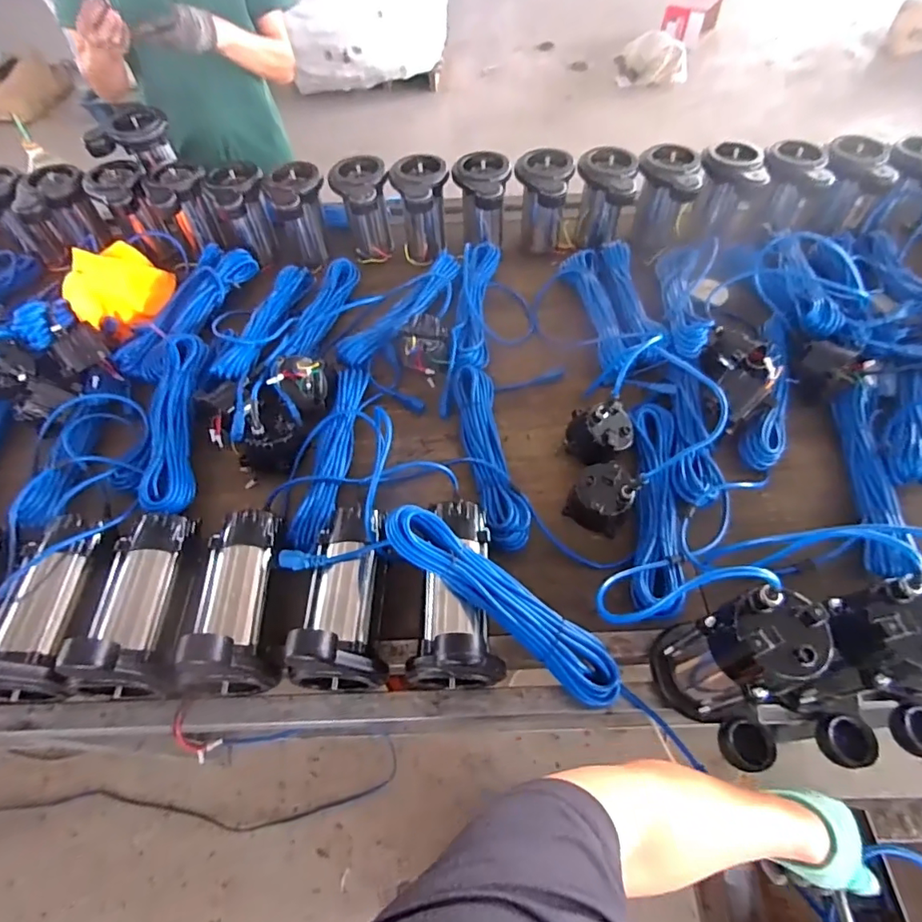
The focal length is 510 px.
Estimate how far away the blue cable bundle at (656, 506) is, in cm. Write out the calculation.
Endpoints: (654, 403), (650, 606)
Physical size ≈ 31.6 cm
Size in the image = sqrt((654 - 650)^2 + (606 - 403)^2) = 203 px
Distance = focal length * physical size / size in the image = 510 * 31.6 / 203 = 79.4 cm
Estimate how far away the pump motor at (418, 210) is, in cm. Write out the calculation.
Endpoints: (412, 154), (434, 260)
Physical size ≈ 23.8 cm
Size in the image = sqrt((434 - 412)^2 + (260 - 154)^2) = 108 px
Distance = focal length * physical size / size in the image = 510 * 23.8 / 108 = 112.4 cm
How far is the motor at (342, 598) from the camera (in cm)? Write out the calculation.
Endpoints: (339, 508), (338, 690)
Physical size ≈ 24.3 cm
Size in the image = sqrt((339 - 338)^2 + (690 - 508)^2) = 182 px
Distance = focal length * physical size / size in the image = 510 * 24.3 / 182 = 68.1 cm
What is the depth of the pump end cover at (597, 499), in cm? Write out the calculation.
Endpoints: (623, 464), (583, 528)
Physical size ≈ 11.7 cm
Size in the image = sqrt((623 - 583)^2 + (528 - 464)^2) = 75 px
Distance = focal length * physical size / size in the image = 510 * 11.7 / 75 = 79.6 cm
